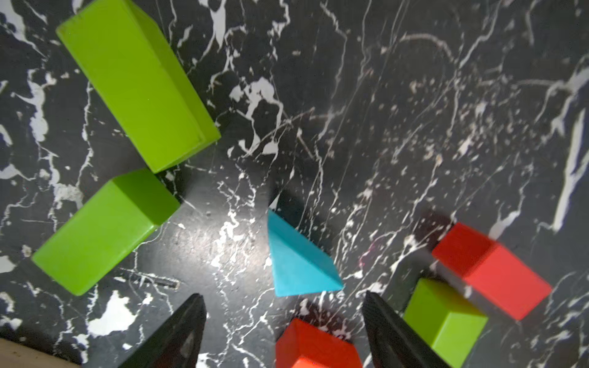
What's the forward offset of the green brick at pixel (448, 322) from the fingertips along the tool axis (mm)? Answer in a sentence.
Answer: The forward distance from the fingertips along the approach axis to the green brick at pixel (448, 322) is 19 millimetres.
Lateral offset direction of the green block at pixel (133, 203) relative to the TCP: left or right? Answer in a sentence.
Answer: Measured against the claw, the green block at pixel (133, 203) lies left.
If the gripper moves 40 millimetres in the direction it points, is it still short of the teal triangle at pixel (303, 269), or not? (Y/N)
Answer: N.
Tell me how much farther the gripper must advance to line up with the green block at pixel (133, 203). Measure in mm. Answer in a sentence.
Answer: The along-axis distance from the fingertips to the green block at pixel (133, 203) works out to 21 millimetres.
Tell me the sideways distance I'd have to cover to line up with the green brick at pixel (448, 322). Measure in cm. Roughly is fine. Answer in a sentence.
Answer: The side-to-side move that centers the gripper on the green brick at pixel (448, 322) is 10 centimetres to the right.
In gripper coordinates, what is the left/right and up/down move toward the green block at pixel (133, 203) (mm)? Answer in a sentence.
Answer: To center the green block at pixel (133, 203) on the tool axis, the gripper moves 74 millimetres to the left and 37 millimetres up.
